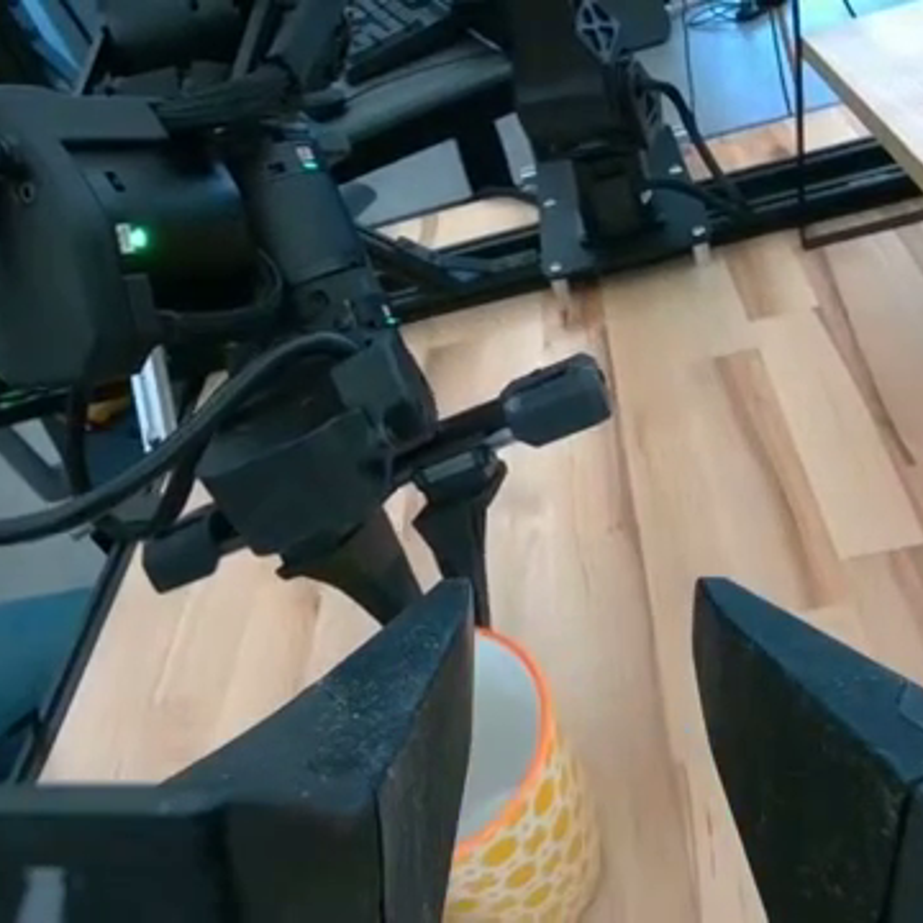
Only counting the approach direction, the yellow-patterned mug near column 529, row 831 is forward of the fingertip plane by 0.104 meters.
